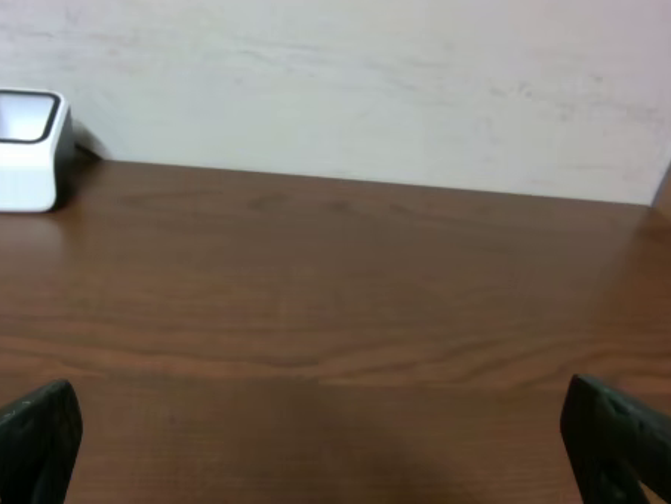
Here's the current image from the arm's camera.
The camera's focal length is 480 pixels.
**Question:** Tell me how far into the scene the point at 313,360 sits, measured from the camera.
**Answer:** roughly 32.2 cm

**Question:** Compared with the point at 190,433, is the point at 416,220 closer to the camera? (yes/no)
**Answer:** no

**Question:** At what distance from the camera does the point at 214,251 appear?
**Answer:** roughly 42.0 cm

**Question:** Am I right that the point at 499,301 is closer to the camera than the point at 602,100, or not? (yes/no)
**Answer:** yes

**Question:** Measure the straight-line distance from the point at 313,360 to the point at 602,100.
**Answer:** roughly 47.7 cm

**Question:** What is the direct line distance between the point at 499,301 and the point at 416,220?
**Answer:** roughly 14.2 cm

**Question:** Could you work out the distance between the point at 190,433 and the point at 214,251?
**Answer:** roughly 18.9 cm

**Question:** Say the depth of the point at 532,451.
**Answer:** roughly 28.4 cm

